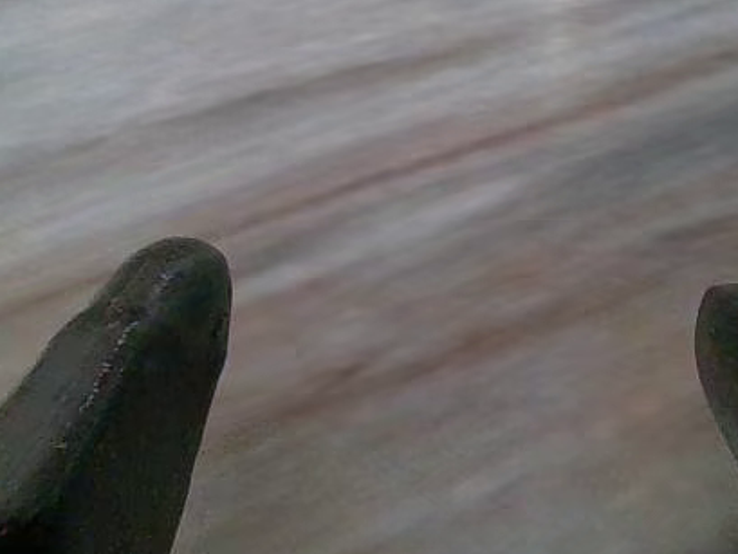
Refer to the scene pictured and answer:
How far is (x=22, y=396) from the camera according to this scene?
2.67 inches

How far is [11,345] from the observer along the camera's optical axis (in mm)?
125

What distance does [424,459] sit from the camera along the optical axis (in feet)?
0.35

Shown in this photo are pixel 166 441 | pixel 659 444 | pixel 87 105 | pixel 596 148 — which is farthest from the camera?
pixel 87 105

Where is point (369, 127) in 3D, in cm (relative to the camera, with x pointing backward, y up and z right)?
(-15.5, 3.2, 0.0)

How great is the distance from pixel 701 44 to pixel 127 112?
0.13 meters

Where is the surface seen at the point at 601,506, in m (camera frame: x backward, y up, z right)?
(-0.099, -0.031, 0.032)

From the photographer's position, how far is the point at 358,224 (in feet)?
0.45

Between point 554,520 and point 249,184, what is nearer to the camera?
point 554,520

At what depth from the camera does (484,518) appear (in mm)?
99

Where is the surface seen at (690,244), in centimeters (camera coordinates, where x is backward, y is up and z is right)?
(-12.8, 0.6, 5.8)

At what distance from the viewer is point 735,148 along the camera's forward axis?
5.62 inches

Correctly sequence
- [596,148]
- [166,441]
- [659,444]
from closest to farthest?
[166,441] < [659,444] < [596,148]

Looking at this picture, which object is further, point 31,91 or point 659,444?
point 31,91

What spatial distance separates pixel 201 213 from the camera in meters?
0.14

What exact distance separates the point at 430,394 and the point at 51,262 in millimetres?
75

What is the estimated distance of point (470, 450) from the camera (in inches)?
4.17

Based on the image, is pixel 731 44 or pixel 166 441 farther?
pixel 731 44

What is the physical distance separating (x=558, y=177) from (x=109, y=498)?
103 millimetres

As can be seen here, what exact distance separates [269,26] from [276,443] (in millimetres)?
116

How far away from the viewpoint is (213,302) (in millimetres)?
96

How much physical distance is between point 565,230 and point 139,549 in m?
0.09
